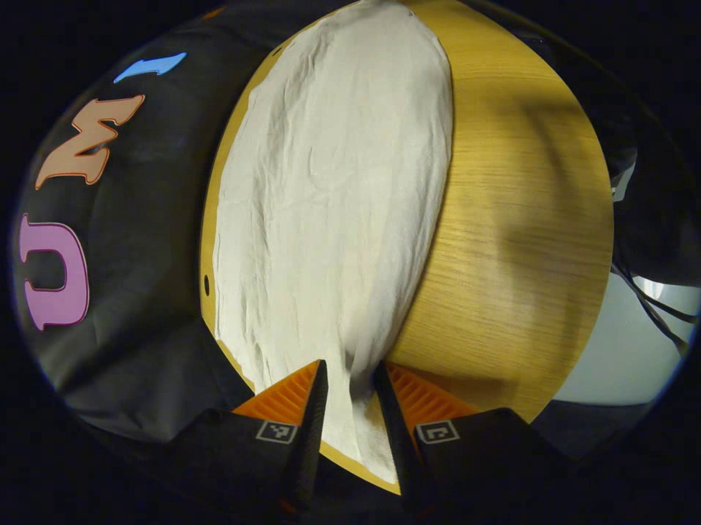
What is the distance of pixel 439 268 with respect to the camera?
0.109 metres

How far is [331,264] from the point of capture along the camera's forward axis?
0.533ft

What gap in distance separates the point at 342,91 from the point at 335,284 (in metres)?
0.189

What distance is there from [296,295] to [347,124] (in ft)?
0.543

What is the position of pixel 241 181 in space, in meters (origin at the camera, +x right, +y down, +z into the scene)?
(-0.161, -0.137, 0.299)

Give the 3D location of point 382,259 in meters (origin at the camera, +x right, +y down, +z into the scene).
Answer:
(0.017, -0.002, 0.124)

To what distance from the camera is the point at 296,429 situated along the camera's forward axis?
0.201ft

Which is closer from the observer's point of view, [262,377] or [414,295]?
[414,295]

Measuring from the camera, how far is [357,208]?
14.5cm

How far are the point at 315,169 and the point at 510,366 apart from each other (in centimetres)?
20.0

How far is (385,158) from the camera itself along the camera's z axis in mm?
127

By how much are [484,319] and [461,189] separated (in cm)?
7.1

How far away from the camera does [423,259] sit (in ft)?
0.369

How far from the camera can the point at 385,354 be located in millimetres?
130

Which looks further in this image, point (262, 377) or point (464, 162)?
point (262, 377)

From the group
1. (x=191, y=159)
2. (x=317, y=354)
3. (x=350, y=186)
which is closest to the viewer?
(x=350, y=186)

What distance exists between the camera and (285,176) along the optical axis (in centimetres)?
20.6

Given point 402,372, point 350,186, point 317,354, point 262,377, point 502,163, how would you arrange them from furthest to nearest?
point 262,377, point 317,354, point 350,186, point 402,372, point 502,163

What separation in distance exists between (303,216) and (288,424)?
0.166 m

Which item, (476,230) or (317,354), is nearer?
(476,230)

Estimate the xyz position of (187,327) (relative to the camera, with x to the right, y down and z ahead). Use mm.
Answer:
(-459, 202, 515)

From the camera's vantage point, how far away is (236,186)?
311mm
